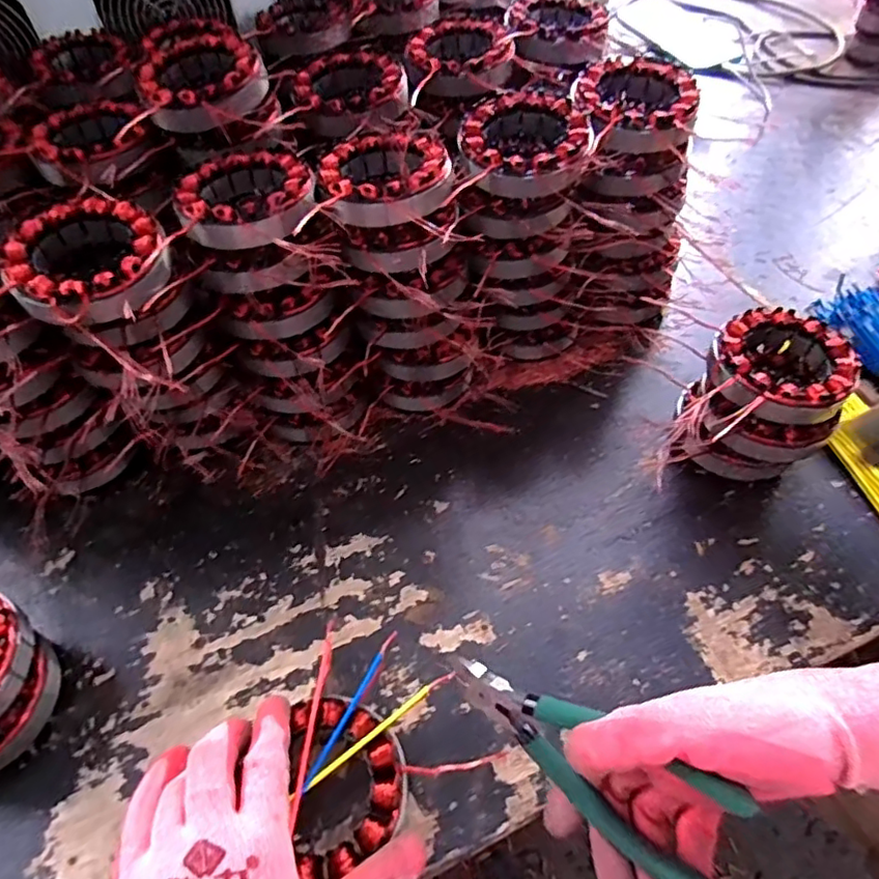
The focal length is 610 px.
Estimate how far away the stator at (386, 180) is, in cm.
39.6
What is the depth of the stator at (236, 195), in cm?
38.8
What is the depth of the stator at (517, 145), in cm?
40.9
